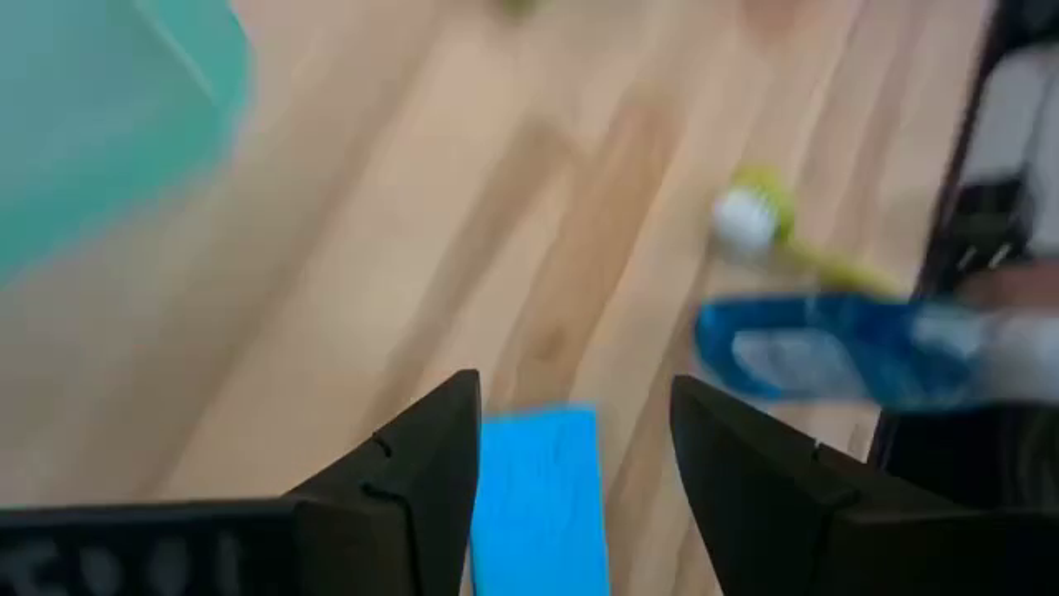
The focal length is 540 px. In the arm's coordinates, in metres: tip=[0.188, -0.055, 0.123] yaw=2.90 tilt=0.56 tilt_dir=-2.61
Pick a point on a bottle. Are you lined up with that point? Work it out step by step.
Bottle: at (844, 351)
Where the gripper would land: (437, 360)
Error right in the image ~ 0.156 m
Error up in the image ~ 0.002 m
Image right, in the arm's axes = (cos(yaw), sin(yaw)) = (cos(2.90), sin(2.90)) = (-0.971, 0.239)
Image up, in the arm's axes = (-sin(yaw), cos(yaw)) = (-0.239, -0.971)
Move = error right * image right + error up * image up = 0.156 * (-0.971, 0.239) + 0.002 * (-0.239, -0.971) = (-0.152, 0.035) m
Target = tip + move = (0.188, -0.055) + (-0.152, 0.035) = (0.036, -0.020) m
Length of the move = sqrt((-0.152)**2 + 0.035**2) = 0.156 m
Lined up (within 0.02 m)? 0.156 >= 0.02, so no
